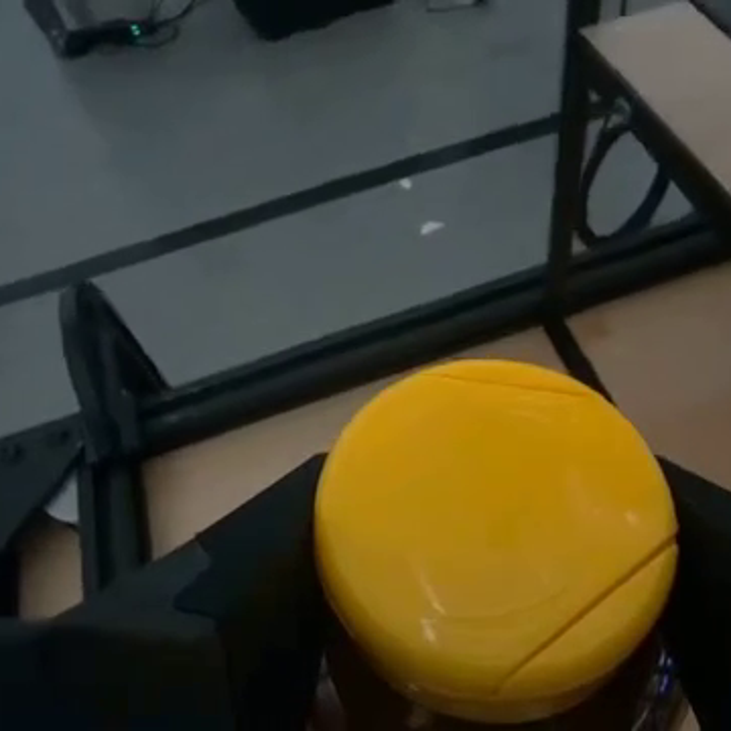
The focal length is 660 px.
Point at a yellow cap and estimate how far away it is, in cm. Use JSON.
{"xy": [498, 526], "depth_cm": 7.9}
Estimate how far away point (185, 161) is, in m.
1.770
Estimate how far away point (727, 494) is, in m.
0.087
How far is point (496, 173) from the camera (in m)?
1.613
